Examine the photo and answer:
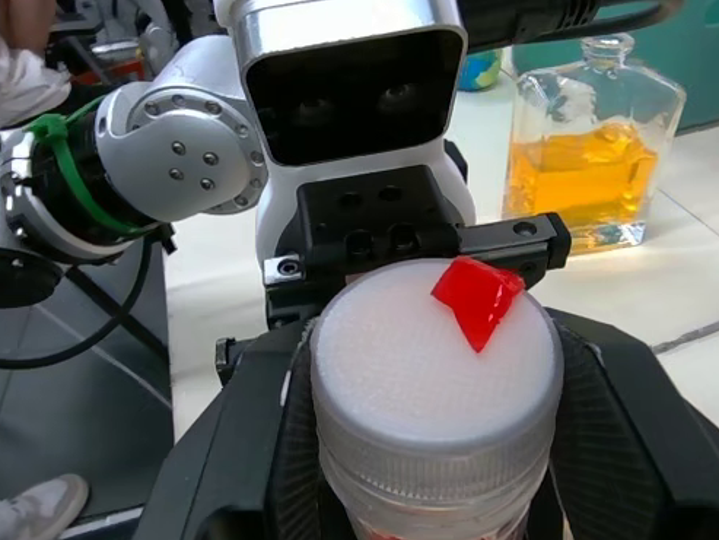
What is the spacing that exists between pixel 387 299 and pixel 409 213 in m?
0.05

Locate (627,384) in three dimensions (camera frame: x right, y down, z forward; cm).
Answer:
(3.2, 1.4, 6.8)

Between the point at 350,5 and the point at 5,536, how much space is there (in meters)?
1.11

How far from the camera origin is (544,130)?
367mm

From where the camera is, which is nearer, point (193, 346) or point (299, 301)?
point (299, 301)

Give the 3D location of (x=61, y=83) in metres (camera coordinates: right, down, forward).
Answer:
(-0.512, -0.320, 0.999)

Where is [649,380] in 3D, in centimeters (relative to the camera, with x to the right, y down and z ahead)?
(3.5, 1.3, 6.8)

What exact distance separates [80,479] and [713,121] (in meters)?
1.11

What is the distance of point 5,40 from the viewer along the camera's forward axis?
38.03 inches

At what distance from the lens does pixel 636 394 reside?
66 mm

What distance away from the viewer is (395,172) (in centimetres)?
14.1

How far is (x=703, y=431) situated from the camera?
0.06 meters

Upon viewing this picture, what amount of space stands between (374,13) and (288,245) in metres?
0.07

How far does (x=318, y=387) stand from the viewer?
0.266ft

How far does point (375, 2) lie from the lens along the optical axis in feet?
0.33

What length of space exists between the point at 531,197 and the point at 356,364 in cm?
33.7

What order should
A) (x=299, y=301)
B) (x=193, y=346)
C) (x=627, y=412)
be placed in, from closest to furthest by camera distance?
(x=627, y=412)
(x=299, y=301)
(x=193, y=346)

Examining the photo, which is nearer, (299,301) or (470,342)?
(470,342)

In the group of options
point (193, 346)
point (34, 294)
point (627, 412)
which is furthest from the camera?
point (193, 346)

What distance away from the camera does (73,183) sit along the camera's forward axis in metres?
0.24

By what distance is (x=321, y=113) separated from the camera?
0.388 feet

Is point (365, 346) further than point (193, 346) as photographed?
No
